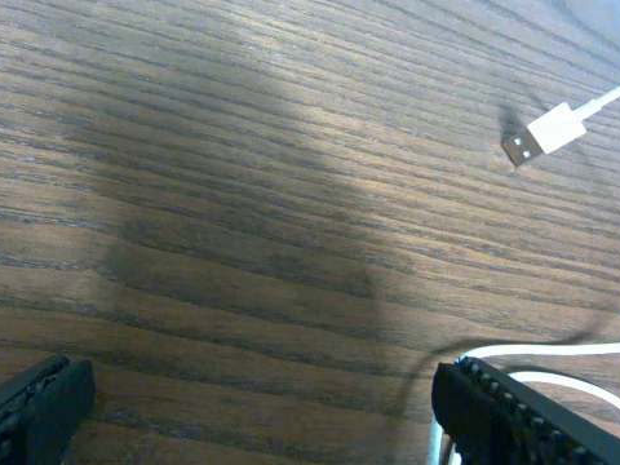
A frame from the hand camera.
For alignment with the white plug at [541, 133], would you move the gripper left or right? right
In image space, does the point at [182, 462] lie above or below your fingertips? below
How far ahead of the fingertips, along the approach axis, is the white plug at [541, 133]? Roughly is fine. about 10 cm
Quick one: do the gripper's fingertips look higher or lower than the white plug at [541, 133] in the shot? lower
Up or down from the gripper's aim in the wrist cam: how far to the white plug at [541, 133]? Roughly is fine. up by 3 cm
